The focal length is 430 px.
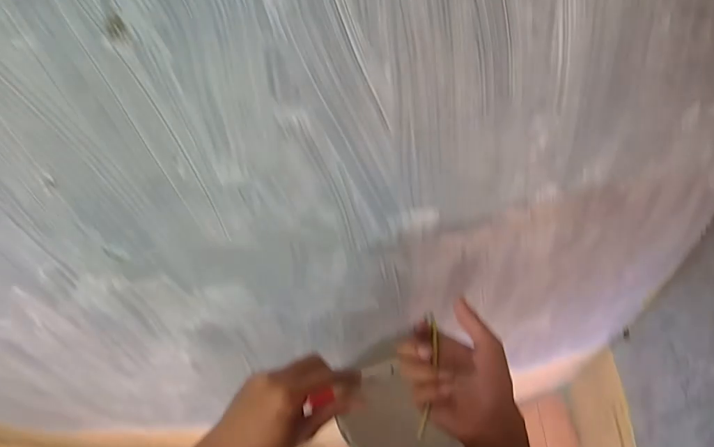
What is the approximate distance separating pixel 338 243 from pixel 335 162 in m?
0.13

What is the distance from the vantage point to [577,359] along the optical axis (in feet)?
3.89

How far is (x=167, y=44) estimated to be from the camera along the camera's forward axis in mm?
272

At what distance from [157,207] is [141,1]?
0.720 ft

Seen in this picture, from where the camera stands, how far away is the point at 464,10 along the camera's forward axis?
1.007ft

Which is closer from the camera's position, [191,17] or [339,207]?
[191,17]

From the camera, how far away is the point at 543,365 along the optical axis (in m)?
1.14

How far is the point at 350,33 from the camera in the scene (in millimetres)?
305

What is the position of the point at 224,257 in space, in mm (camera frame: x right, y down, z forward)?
(-155, 41, 485)

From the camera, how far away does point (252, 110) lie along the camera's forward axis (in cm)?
34.1

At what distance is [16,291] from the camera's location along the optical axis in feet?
1.52

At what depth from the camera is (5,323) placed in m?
0.52

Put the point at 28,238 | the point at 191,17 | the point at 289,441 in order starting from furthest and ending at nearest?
the point at 28,238 > the point at 289,441 > the point at 191,17

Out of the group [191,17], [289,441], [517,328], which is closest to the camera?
[191,17]

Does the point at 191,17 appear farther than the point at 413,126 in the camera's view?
No

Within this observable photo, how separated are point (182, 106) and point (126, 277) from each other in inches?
10.69

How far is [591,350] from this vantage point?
117.3 cm

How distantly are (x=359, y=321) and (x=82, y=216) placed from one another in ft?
1.45

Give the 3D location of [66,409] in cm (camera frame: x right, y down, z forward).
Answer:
(-75.4, 53.4, 89.3)

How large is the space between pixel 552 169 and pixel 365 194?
9.48 inches

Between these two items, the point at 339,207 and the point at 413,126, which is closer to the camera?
the point at 413,126

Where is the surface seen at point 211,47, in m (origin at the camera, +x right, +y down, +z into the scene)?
(-0.103, -0.131, 0.286)

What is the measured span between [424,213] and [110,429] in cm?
115.1
